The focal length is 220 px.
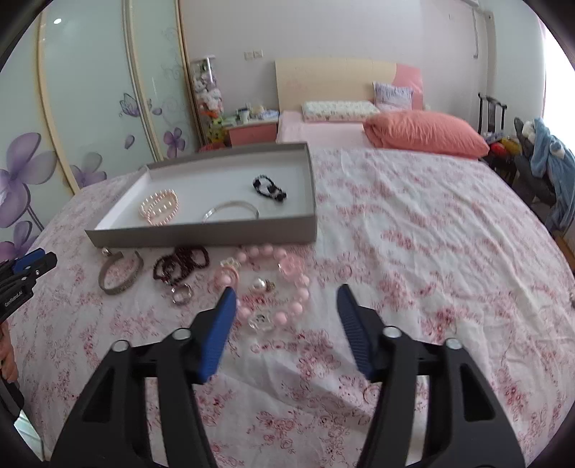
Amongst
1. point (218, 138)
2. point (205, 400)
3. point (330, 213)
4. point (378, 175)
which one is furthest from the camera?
point (218, 138)

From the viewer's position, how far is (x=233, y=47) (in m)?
1.525

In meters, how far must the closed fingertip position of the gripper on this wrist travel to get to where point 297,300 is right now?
0.044

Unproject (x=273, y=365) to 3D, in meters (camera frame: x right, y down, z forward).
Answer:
(-0.009, 0.090, 0.133)

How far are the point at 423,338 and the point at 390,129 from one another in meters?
1.076

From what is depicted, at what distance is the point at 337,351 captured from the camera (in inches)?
5.40

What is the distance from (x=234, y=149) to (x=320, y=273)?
280 mm

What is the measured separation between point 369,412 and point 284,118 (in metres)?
1.979

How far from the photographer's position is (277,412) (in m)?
0.108

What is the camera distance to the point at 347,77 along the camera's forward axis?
5.447 feet

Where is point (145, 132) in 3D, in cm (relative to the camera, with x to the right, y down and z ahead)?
(-102.7, -73.6, 124.8)

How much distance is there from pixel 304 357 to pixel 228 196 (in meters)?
0.232

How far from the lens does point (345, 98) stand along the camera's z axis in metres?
1.790

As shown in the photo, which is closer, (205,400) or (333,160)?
(205,400)

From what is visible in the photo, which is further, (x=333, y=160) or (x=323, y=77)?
(x=323, y=77)

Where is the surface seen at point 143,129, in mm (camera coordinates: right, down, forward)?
(-1030, -752, 1220)

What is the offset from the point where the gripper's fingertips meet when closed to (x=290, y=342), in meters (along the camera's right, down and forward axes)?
(0.001, 0.042, 0.017)

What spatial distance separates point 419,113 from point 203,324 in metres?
1.395

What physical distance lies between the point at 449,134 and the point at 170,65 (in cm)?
219.2

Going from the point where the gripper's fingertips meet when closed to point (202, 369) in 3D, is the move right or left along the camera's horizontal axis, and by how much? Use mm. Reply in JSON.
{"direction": "left", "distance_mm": 30}

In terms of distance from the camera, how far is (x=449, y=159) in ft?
1.208

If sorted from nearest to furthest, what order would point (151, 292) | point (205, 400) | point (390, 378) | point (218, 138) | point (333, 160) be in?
point (390, 378) < point (205, 400) < point (151, 292) < point (333, 160) < point (218, 138)

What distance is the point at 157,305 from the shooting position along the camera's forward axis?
17.5cm

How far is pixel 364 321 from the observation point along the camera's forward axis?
0.268ft

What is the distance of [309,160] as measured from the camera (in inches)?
11.67

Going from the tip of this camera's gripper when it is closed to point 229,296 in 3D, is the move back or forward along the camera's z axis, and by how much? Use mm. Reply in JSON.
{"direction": "back", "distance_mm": 23}

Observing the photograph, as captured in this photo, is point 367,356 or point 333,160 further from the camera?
point 333,160
